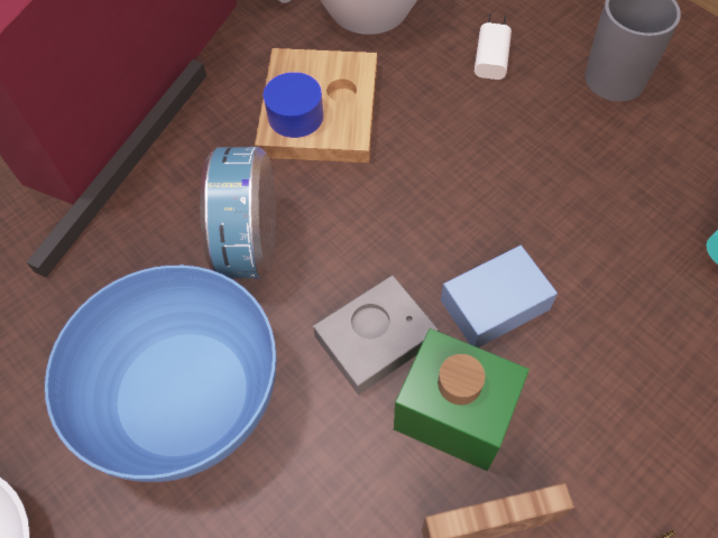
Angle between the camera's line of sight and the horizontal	61 degrees
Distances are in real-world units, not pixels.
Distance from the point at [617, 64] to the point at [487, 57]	10 cm
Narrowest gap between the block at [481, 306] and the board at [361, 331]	2 cm
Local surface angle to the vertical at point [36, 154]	0 degrees
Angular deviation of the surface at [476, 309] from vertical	90 degrees
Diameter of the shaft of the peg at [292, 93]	4 cm
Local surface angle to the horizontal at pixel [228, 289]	81 degrees
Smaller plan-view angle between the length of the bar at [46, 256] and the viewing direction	28 degrees
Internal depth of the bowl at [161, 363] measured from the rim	5 cm
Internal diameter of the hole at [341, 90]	2 cm
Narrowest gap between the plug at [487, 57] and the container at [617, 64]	6 cm
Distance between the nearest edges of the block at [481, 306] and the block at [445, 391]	2 cm
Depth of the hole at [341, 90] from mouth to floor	1 cm
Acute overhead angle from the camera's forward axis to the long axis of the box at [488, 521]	81 degrees
